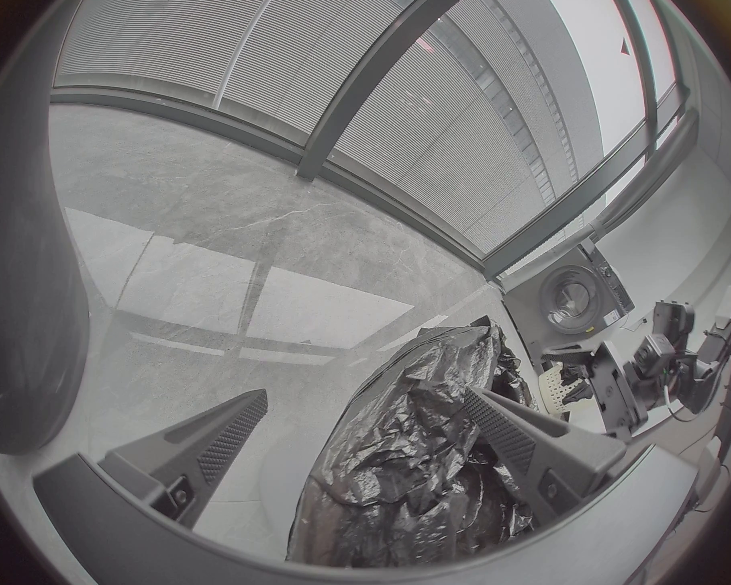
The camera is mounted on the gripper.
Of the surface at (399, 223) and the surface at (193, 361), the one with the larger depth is the surface at (399, 223).
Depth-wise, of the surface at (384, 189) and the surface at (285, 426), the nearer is the surface at (285, 426).
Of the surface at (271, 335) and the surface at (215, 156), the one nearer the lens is the surface at (271, 335).
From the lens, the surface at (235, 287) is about 33.0 cm away.
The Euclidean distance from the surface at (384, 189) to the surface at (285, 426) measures 95.2 cm.
